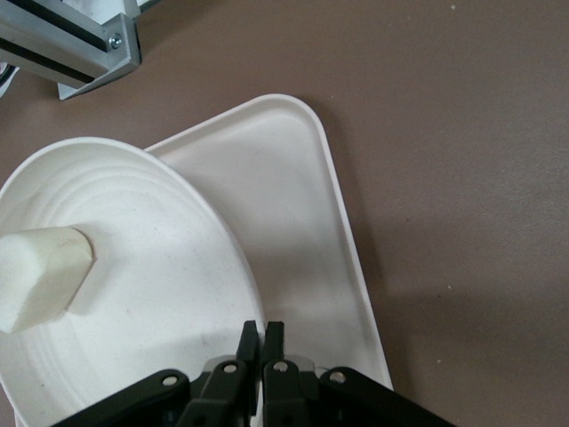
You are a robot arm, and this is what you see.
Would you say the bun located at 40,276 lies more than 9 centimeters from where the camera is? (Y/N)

Y.

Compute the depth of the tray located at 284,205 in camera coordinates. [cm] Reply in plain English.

It's 20.3 centimeters away.

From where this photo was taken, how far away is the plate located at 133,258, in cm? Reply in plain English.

It's about 20.6 centimeters away.

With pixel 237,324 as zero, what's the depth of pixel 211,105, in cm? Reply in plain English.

Looks like 5.1 centimeters.

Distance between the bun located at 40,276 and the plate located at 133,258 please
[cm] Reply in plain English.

It comes to 5.2 centimeters.

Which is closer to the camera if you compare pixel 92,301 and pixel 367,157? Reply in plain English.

Pixel 367,157 is nearer.

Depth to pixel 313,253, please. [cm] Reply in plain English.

About 19.6 centimeters from the camera.

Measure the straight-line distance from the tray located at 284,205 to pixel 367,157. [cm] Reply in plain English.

That's roughly 5.4 centimeters.

